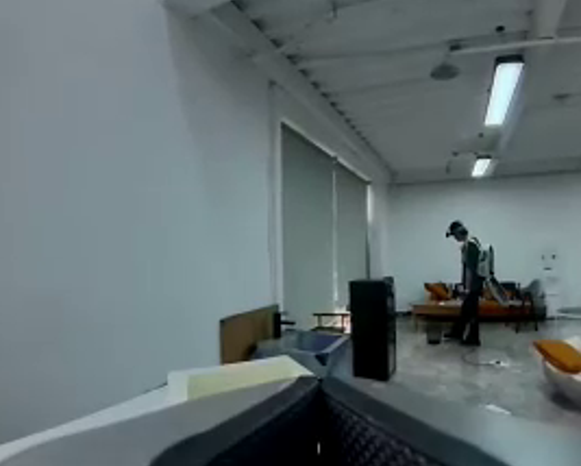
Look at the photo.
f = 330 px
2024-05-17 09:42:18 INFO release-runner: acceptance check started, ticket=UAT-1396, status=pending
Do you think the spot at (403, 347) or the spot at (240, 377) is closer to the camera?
the spot at (240, 377)
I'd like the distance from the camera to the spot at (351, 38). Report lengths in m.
2.18 m
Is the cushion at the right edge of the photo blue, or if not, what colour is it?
Orange
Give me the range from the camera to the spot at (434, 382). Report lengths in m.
3.09 m
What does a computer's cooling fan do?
It moves air through the computer to carry heat away from its parts.
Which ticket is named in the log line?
The ticket is UAT-1396.
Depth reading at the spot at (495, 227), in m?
4.87 m
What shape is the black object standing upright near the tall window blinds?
It is a tall rectangular box.
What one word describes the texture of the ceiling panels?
Ridged
